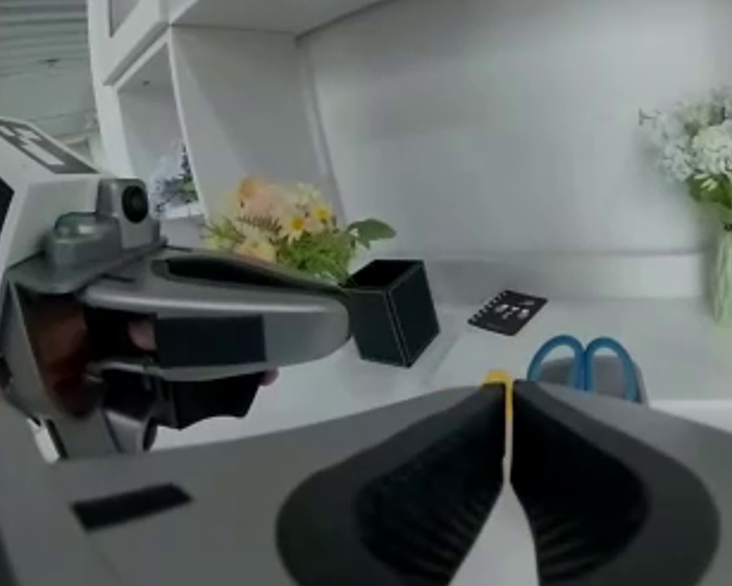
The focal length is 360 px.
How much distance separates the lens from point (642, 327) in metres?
0.361

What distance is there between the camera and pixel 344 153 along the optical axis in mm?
650

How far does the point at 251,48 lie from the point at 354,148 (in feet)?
0.789

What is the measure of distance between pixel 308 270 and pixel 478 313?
0.821 feet

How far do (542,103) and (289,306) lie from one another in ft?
1.422

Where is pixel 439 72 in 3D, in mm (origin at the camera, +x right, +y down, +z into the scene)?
(90, -323, 463)

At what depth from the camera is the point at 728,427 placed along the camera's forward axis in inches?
8.62

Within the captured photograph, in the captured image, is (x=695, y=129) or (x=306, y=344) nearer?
(x=306, y=344)

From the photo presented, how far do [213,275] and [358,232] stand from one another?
9.23 inches

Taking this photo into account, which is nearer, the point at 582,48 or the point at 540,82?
the point at 582,48

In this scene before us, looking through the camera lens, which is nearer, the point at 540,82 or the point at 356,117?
the point at 540,82

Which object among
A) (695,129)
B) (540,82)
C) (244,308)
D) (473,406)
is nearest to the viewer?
(473,406)

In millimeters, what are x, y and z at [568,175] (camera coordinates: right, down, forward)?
(269, -157, 415)

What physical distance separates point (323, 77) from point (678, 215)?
63.6 centimetres

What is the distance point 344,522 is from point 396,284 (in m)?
0.414

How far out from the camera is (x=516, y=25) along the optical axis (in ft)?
1.184

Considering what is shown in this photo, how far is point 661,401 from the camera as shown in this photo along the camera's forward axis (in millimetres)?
271

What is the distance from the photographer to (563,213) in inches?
17.54

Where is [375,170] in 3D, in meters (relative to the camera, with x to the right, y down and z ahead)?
(0.009, -0.212, 0.621)

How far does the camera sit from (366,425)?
0.090 meters

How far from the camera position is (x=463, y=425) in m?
0.092

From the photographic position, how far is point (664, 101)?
289 millimetres

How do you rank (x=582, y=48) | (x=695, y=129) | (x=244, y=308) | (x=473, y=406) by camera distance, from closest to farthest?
(x=473, y=406), (x=244, y=308), (x=695, y=129), (x=582, y=48)
